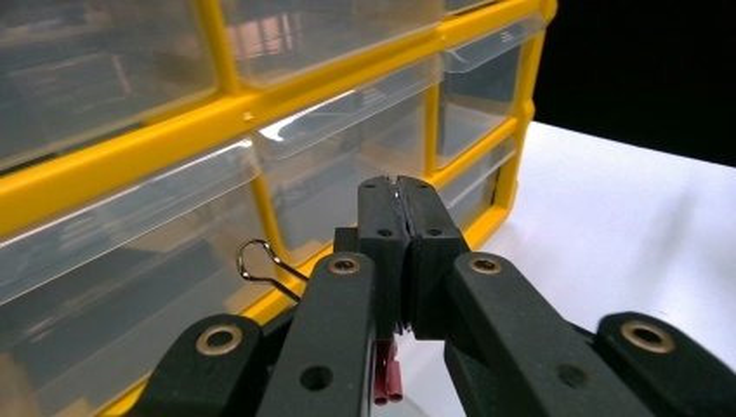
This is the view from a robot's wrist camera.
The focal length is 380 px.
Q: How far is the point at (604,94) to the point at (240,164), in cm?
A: approx. 116.8 centimeters
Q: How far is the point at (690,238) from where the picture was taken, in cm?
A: approx. 36.4 centimeters
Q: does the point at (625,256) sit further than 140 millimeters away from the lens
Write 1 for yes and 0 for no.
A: 1
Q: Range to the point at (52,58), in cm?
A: approx. 9.8 centimeters
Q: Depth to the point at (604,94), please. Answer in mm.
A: approx. 1025 millimeters
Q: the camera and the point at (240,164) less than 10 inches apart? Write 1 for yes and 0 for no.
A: 1
